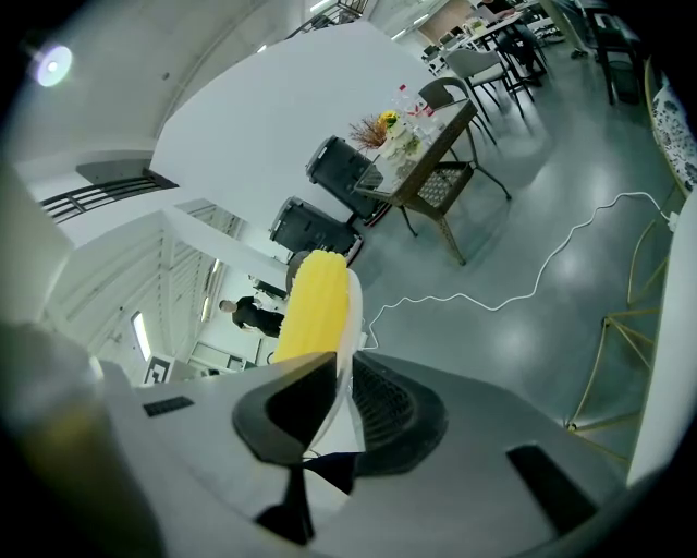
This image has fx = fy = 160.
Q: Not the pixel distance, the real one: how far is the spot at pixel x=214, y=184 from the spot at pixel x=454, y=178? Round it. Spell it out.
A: three hundred centimetres
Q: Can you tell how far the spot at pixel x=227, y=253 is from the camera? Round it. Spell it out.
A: one hundred seventy centimetres
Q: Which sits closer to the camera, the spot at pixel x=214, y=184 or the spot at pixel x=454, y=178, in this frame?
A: the spot at pixel x=454, y=178
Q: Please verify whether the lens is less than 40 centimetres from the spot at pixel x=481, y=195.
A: no
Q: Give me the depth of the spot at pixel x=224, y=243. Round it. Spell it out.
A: one hundred sixty-nine centimetres
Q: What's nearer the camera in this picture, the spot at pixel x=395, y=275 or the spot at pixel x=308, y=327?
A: the spot at pixel x=308, y=327
